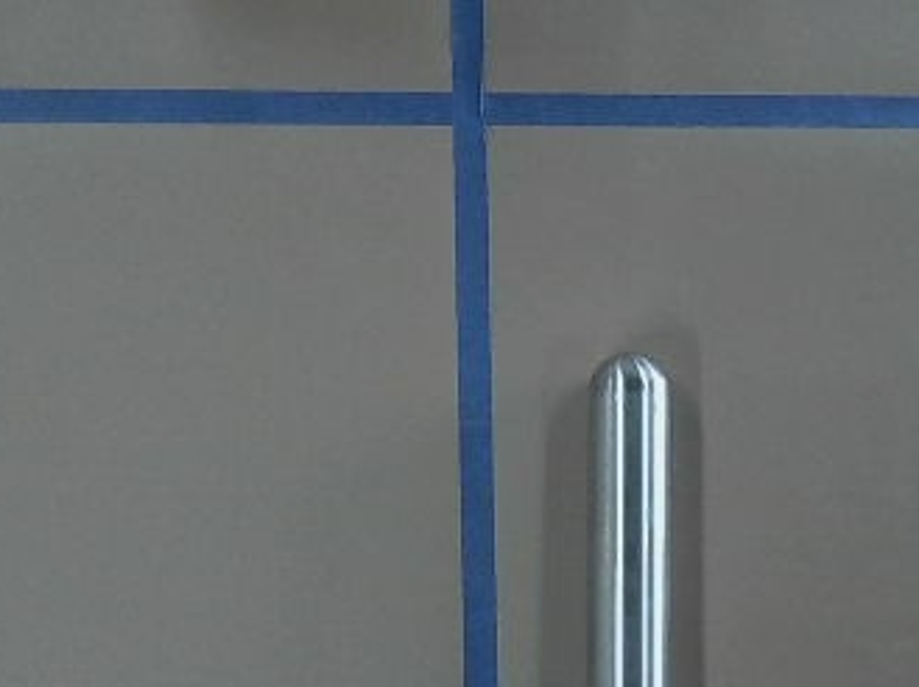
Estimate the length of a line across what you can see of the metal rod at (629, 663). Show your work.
Actual size ≈ 2.1 cm
Edge pixels: (593, 663), (666, 663)
Size in pixels = 666 - 593 = 73 px
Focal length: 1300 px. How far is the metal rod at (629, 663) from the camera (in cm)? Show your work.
Depth = focal length × actual size / size in pixels = 1300 × 2.1 / 73 = 37.4 cm
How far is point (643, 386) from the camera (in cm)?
37.1
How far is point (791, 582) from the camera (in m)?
0.392
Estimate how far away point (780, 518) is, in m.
0.392
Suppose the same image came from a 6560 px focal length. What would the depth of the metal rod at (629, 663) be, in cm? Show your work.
Depth = focal length × actual size / size in pixels = 6560 × 2.1 / 73 = 188.7 cm
